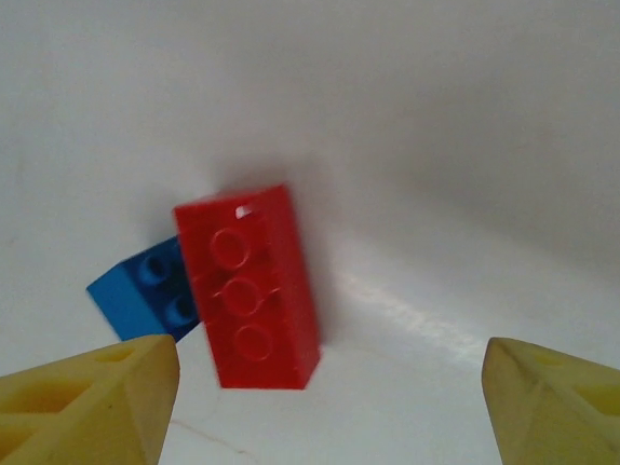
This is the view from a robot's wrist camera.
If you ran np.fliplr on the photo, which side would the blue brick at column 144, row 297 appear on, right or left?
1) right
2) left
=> 1
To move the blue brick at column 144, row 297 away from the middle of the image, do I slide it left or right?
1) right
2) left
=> 2
